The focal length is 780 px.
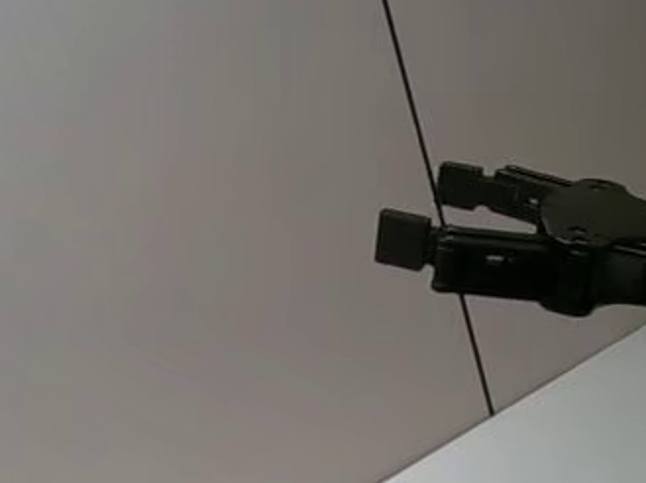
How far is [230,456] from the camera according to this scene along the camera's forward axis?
20.17 inches

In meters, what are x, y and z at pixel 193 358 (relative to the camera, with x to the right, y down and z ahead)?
(-0.083, 0.076, 0.495)

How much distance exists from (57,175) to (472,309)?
32.8cm

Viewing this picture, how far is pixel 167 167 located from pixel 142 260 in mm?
59

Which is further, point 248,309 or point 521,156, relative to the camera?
point 521,156

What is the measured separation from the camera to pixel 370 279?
22.12 inches

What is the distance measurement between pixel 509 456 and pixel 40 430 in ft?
1.052

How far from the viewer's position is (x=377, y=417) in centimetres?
57.2

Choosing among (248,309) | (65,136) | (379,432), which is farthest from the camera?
(379,432)

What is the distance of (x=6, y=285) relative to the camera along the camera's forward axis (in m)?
0.436

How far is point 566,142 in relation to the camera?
0.641 m

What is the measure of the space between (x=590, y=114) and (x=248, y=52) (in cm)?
30.7

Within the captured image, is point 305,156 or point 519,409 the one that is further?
point 519,409

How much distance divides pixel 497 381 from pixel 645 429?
0.125 metres

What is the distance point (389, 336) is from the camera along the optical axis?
57.3cm

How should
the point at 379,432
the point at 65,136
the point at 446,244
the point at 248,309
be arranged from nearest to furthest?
1. the point at 446,244
2. the point at 65,136
3. the point at 248,309
4. the point at 379,432

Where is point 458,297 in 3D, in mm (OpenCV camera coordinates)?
(106, 44, 603)

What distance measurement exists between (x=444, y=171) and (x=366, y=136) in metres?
0.209

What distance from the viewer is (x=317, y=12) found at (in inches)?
20.76

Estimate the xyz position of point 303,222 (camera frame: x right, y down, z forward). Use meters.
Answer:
(-0.013, -0.012, 0.531)

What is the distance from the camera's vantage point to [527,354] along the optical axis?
64.3 centimetres

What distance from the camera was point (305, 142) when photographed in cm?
52.9
